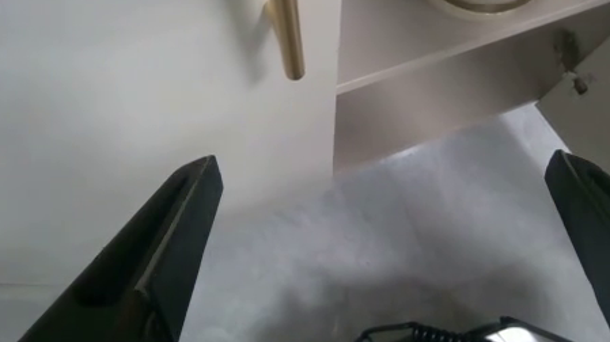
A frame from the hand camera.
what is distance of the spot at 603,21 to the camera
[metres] 0.530 m from the camera.
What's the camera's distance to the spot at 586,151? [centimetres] Approximately 66.1 cm.
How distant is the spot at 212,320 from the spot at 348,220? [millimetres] Estimated: 281 mm.
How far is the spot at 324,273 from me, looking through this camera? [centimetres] Looks like 75.5 cm.
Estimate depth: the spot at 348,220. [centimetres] 77.7 cm from the camera.
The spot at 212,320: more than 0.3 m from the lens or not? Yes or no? yes
